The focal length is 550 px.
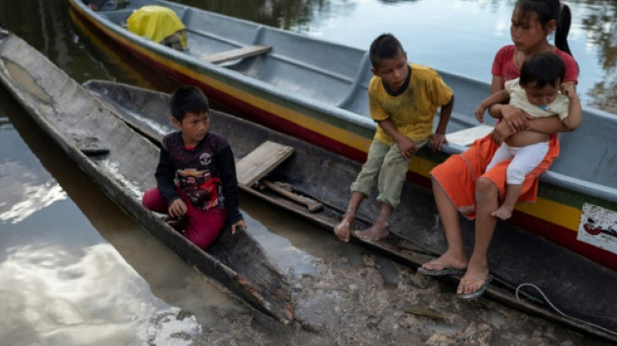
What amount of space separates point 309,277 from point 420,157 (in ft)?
3.86

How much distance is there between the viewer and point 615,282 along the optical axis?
317 cm

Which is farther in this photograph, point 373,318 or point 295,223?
point 295,223

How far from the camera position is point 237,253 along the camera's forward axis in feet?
12.3

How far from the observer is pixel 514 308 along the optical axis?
3432 millimetres

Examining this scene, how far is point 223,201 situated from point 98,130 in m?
2.60

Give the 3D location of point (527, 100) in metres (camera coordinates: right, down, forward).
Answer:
(1.25, -0.41, 3.12)

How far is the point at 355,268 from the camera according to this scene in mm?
3974

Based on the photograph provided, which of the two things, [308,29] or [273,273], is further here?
[308,29]

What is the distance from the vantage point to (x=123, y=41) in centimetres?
825

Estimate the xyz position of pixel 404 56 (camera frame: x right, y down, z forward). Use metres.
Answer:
(0.61, -0.74, 3.49)

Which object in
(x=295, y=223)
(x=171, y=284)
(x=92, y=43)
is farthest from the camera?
(x=92, y=43)

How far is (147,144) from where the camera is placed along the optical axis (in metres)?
5.10

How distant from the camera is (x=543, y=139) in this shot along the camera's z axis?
10.3ft

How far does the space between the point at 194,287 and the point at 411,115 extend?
1900 mm

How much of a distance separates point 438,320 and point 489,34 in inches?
367

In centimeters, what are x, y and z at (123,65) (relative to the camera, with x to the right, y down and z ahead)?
(-304, -176, 910)

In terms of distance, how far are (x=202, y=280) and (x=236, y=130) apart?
2.11m

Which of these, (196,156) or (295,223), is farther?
(295,223)

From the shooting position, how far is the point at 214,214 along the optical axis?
12.4 ft

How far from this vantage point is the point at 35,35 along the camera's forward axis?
1054 centimetres

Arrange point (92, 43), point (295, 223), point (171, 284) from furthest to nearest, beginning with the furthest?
point (92, 43) > point (295, 223) > point (171, 284)

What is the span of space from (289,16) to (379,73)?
10053mm
